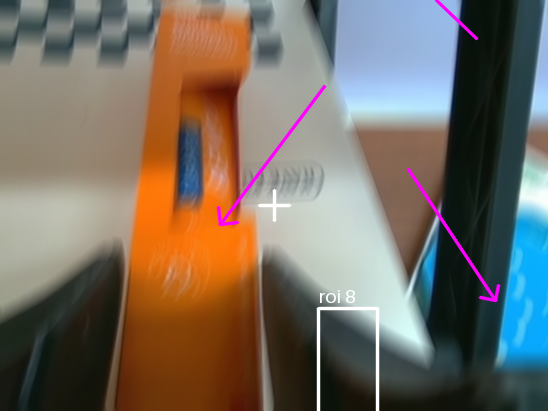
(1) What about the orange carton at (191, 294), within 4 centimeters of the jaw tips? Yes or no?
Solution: yes
